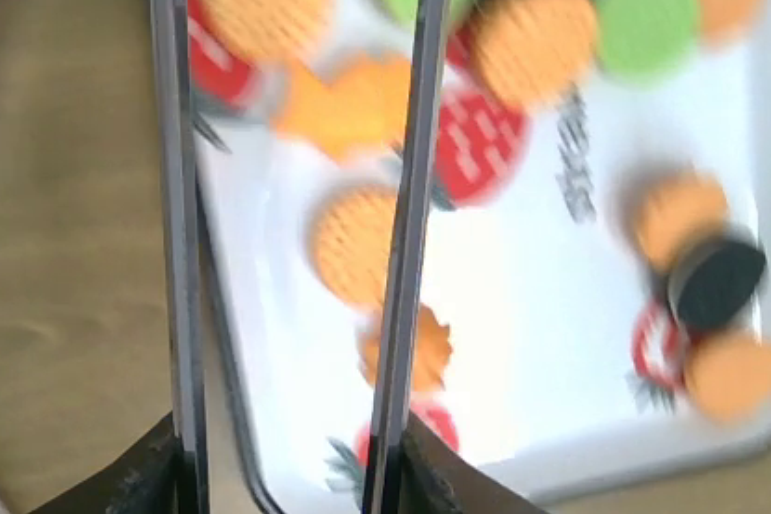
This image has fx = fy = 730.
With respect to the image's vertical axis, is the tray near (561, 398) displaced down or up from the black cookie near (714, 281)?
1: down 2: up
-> 1
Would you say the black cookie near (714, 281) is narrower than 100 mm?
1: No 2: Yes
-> 2
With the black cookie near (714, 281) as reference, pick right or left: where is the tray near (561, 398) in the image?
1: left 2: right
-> 1
